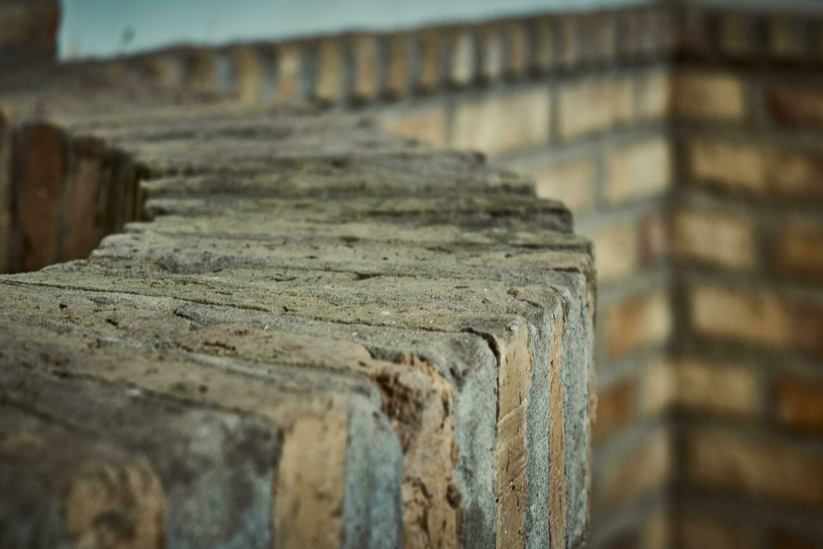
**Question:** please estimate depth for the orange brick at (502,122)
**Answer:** About 2705 mm from the camera.

